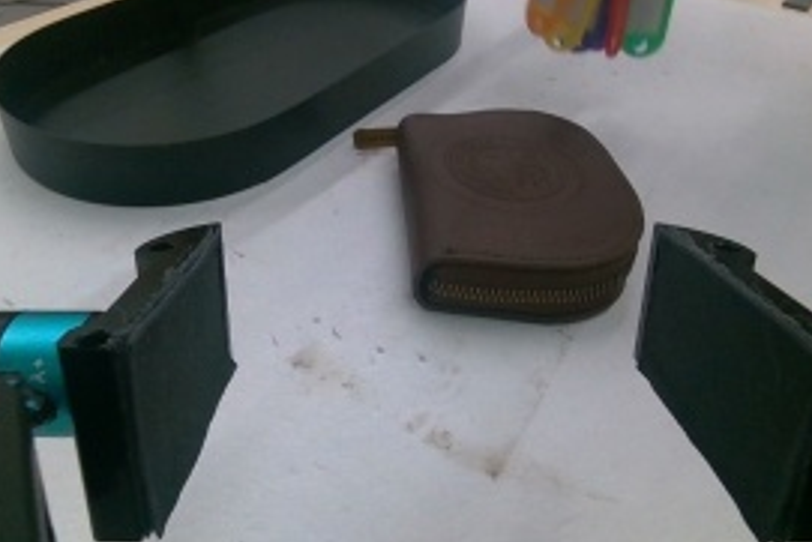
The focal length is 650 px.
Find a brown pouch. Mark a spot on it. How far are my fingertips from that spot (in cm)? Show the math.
Where the fingertips would meet: at (433, 303), depth: about 11.4 cm
Brown pouch: at (519, 199), depth: about 24.0 cm
Ahead = object depth - fingertip depth = 24.0 - 11.4 = 12.6 cm
Right of the fingertips: about 4.3 cm
Down from the fingertips: about -3.0 cm
Straight-line distance = sqrt(ahead^2 + right^2 + down^2) = sqrt(12.6^2 + 4.3^2 + (-3.0)^2) = 13.6 cm
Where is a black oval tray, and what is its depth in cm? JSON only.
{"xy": [172, 94], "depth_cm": 34.4}
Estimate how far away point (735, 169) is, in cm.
31.5
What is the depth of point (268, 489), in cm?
17.9
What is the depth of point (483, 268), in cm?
21.7
